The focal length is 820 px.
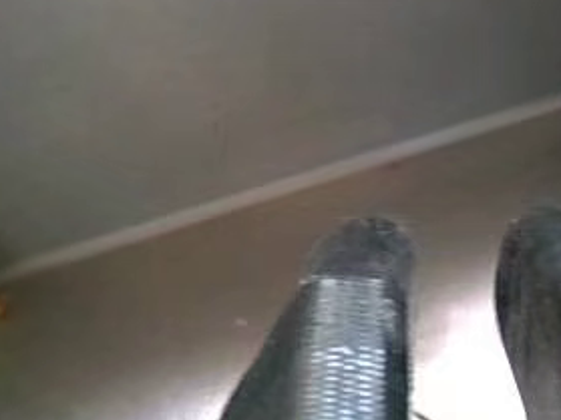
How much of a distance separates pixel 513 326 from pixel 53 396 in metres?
0.39

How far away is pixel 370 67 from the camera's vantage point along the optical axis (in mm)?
443

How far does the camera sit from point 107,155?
1.528 ft

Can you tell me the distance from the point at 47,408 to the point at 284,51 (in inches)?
8.87

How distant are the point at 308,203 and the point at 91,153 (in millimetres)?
126

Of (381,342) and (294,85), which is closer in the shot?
(381,342)

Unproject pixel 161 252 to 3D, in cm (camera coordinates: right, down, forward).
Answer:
(-6.9, 2.5, 49.3)

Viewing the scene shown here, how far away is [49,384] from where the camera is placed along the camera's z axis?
0.45 metres

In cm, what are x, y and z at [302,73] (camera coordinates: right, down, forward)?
(1.3, -7.5, 44.1)

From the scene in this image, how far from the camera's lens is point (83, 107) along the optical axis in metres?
0.44

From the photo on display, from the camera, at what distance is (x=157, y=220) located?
500 mm

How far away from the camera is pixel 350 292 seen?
0.08 metres

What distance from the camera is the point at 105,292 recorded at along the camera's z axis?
483mm

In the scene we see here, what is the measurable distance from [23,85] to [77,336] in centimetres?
14.1

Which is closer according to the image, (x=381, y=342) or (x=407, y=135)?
(x=381, y=342)

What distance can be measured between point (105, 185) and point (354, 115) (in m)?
0.15

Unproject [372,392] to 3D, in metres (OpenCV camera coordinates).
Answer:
(0.008, 0.015, 0.065)

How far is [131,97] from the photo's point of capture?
0.44 m

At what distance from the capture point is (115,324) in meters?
0.46

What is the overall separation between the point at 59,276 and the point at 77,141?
9.3cm
